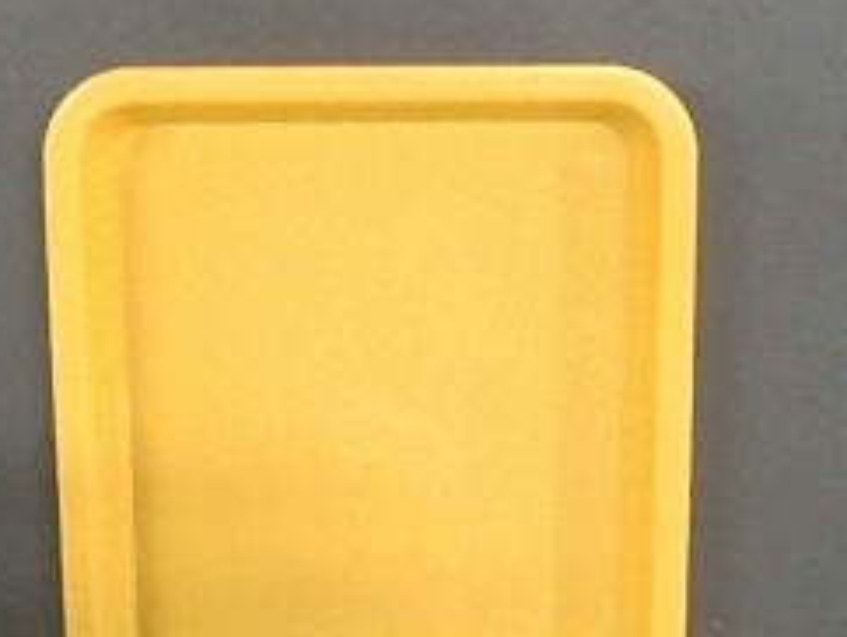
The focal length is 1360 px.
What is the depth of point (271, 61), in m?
0.575
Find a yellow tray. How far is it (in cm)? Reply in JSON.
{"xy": [376, 306], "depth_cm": 58.6}
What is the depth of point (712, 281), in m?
0.581
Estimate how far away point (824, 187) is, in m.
0.574
